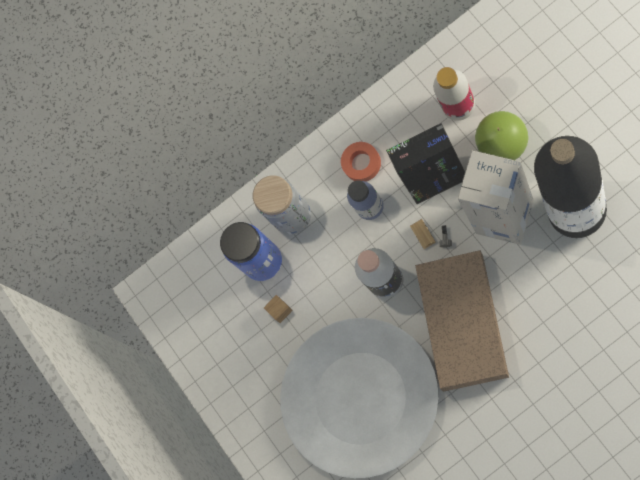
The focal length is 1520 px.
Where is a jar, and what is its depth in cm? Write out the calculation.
Position in the image: (250, 251)
Edge pixels: (236, 266), (264, 236)
Size in pixels = sqrt((264 - 236)^2 + (266 - 236)^2) = 41 px
Physical size: about 6.1 cm
Distance from the camera = focal length * physical size / size in pixels = 1520 * 6.1 / 41 = 226.1 cm
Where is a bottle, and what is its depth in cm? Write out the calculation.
Position in the image: (454, 94)
Edge pixels: (438, 100), (469, 86)
Size in pixels = sqrt((469 - 438)^2 + (100 - 86)^2) = 34 px
Physical size: about 5.0 cm
Distance from the camera = focal length * physical size / size in pixels = 1520 * 5.0 / 34 = 223.5 cm
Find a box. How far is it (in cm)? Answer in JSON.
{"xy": [496, 197], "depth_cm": 209.6}
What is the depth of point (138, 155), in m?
3.13
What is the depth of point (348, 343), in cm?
229.8
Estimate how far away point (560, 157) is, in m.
1.98
